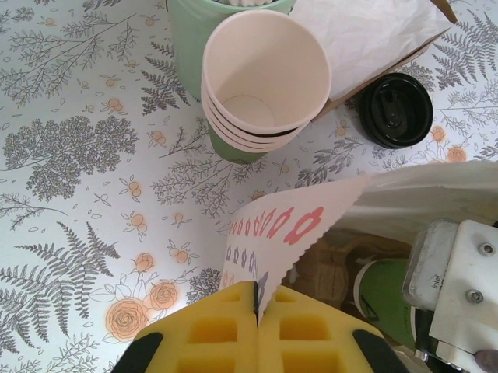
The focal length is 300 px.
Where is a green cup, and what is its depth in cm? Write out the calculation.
Pixel: (379, 301)
Edges: (377, 261), (390, 336)
Apparent size = √((390 − 377)² + (336 − 261)²) = 76 px
Physical size ≈ 6.3 cm
Distance = focal length × physical size / apparent size = 300 × 6.3 / 76 = 24.9 cm
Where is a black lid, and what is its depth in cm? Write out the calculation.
Pixel: (397, 113)
Edges: (379, 79), (412, 145)
Apparent size = √((412 − 379)² + (145 − 79)²) = 74 px
Physical size ≈ 8.8 cm
Distance = focal length × physical size / apparent size = 300 × 8.8 / 74 = 35.7 cm
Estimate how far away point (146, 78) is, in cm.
34.6
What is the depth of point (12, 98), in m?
0.318
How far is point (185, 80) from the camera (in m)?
0.334
